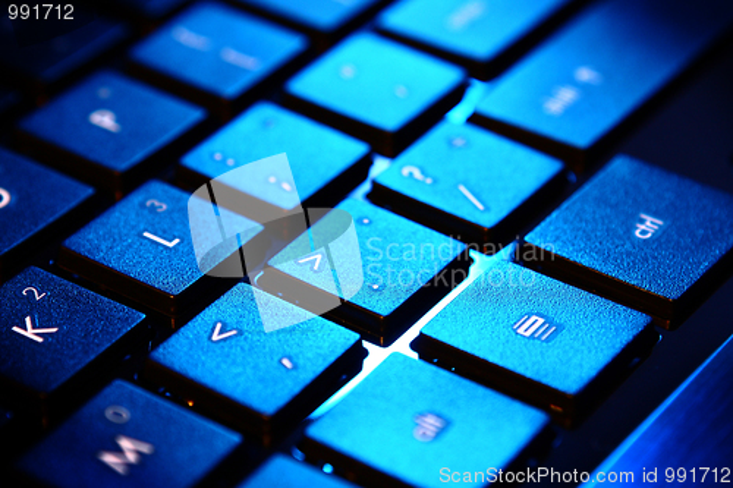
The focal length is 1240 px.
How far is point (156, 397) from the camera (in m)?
0.11
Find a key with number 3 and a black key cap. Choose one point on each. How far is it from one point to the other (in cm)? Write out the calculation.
Key with number 3: pixel (150, 249), depth ≈ 12.0 cm
Black key cap: pixel (535, 336), depth ≈ 11.2 cm
Difference in the image plane ≈ 3.7 cm
Depth difference = 12.0 − 11.2 = 0.8 cm
Distance = √(difference in the image plane² + depth difference²) = √(3.7² + 0.8²) = 3.8 cm
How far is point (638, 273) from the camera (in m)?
0.12
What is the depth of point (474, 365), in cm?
11.1
